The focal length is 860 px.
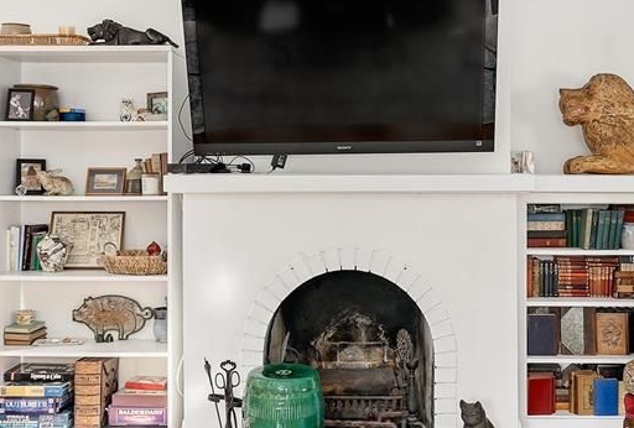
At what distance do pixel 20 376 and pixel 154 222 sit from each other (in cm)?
98

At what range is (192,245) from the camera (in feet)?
13.3

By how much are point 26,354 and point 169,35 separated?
173cm

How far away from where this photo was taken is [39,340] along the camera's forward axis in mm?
4453

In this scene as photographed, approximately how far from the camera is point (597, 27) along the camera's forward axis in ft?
14.5

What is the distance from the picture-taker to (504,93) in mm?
4038

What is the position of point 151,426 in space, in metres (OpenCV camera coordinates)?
(-0.79, 1.02, 4.25)

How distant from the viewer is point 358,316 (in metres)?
4.31

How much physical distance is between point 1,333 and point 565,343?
281 cm

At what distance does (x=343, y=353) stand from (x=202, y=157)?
46.7 inches

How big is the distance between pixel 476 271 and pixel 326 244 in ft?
2.32

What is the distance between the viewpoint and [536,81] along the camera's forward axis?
442cm

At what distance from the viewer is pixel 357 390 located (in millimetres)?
4165

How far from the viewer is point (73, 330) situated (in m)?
4.59

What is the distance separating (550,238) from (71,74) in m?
2.59

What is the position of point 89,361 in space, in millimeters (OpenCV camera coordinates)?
(-1102, 718, 4292)

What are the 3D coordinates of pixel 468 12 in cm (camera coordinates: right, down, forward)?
(67, -89, 376)

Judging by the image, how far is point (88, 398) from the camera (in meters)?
4.27
